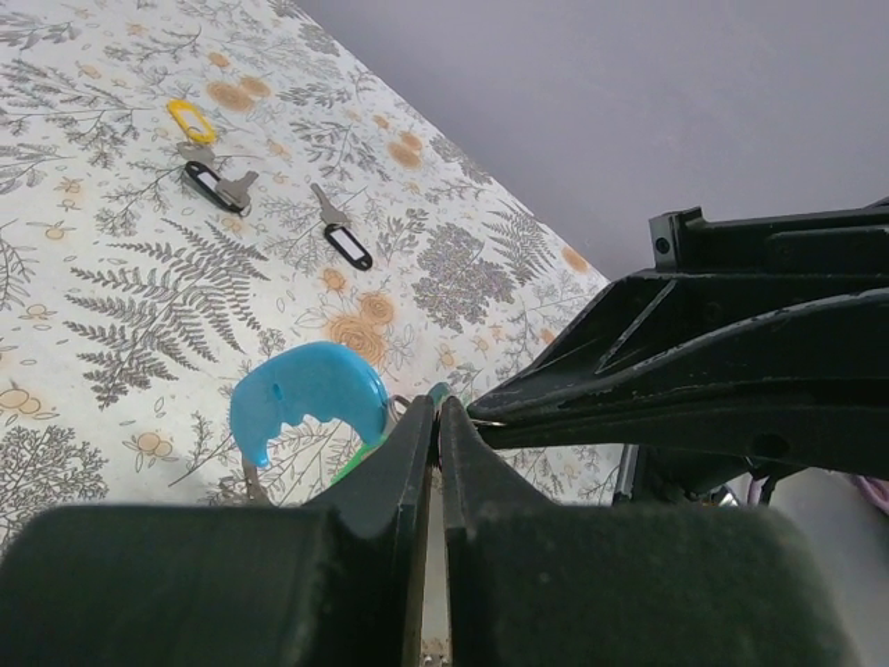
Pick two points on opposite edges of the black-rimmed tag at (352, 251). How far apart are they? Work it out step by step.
True span ≈ 4.7 cm
Edges: (329, 225), (368, 268)
Span in the image = √((368 - 329)² + (268 - 225)²) = 58 px
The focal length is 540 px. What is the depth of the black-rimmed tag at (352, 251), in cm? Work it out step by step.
Distance from the camera = focal length × true span / span in the image = 540 × 4.7 / 58 = 43.8 cm
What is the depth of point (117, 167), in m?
0.35
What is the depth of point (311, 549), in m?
0.03
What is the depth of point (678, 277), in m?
0.17
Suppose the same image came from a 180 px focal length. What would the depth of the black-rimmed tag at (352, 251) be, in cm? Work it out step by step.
Distance from the camera = focal length × true span / span in the image = 180 × 4.7 / 58 = 14.6 cm
